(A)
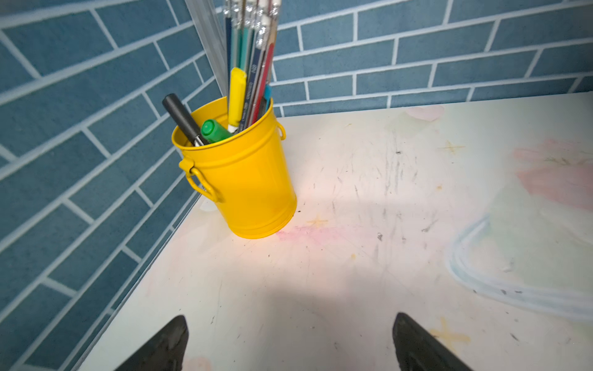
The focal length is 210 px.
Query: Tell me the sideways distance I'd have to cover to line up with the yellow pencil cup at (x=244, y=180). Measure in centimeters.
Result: 4.1 cm to the left
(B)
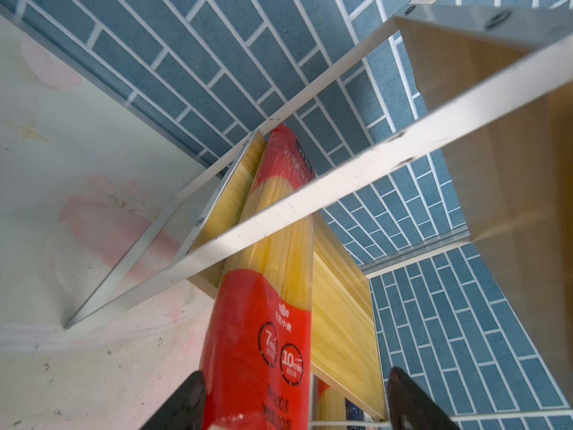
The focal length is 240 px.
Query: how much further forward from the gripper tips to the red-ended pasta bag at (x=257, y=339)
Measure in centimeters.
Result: About 2.6 cm
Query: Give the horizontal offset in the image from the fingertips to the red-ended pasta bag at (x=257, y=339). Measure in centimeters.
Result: 2.0 cm to the left
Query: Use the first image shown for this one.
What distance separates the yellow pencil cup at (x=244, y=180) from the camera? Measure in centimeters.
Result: About 18.6 cm
